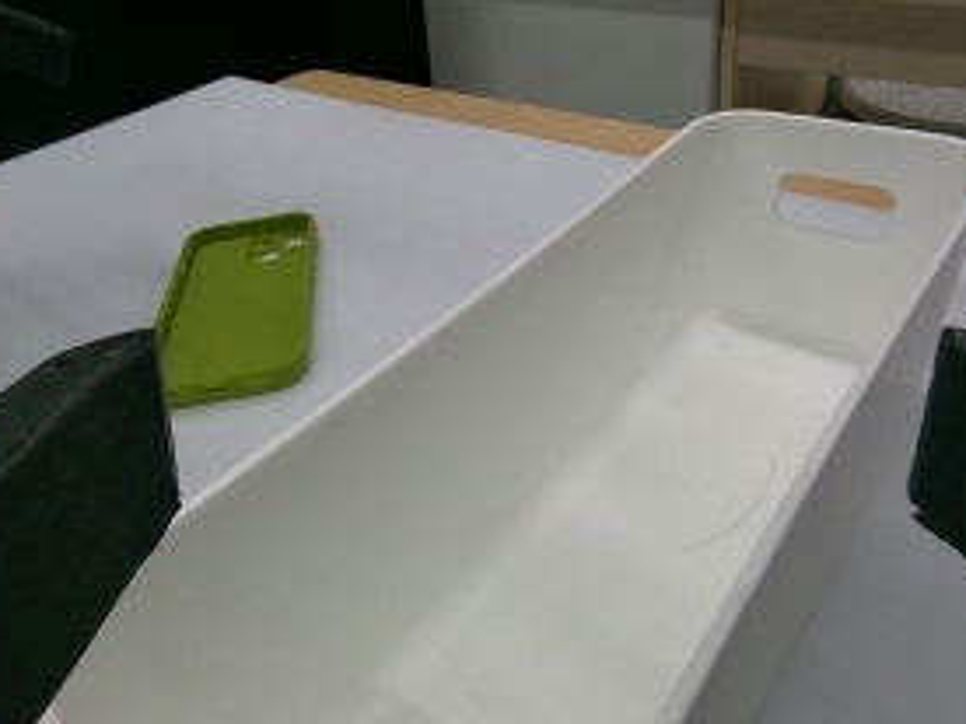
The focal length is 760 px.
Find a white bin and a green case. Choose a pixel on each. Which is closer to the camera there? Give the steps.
White bin: at (526, 540), depth ~ 24.5 cm
Green case: at (232, 327), depth ~ 37.1 cm
Depths: 24.5 < 37.1
Answer: white bin
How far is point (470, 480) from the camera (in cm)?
22.3
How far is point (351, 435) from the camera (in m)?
0.178
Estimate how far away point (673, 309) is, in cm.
30.7
